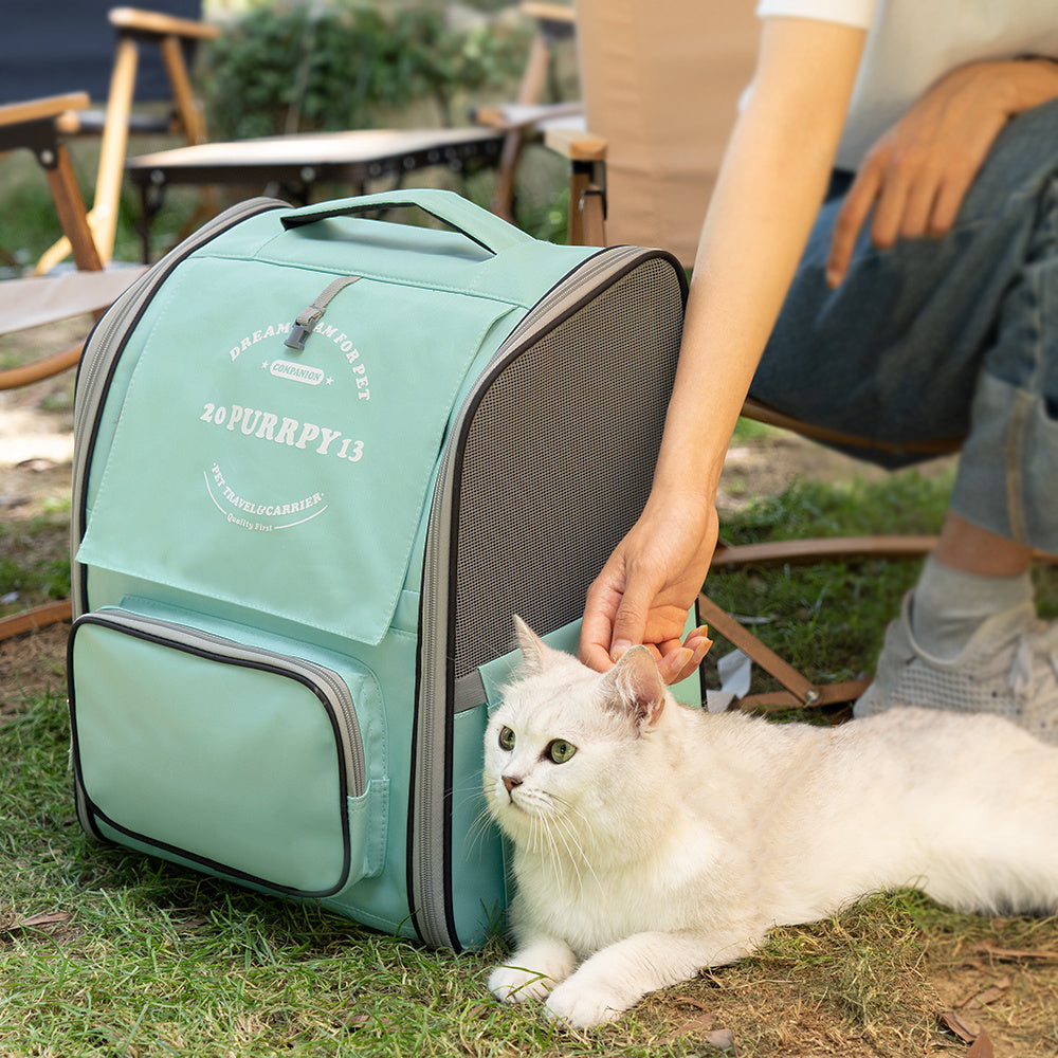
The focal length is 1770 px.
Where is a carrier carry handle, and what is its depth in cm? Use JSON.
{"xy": [427, 204], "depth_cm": 107.9}
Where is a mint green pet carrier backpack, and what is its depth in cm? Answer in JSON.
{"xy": [344, 534], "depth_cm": 102.5}
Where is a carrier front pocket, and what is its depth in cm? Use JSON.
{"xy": [227, 754], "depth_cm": 104.3}
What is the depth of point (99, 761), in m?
1.101
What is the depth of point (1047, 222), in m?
1.147
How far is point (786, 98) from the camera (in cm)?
111.5
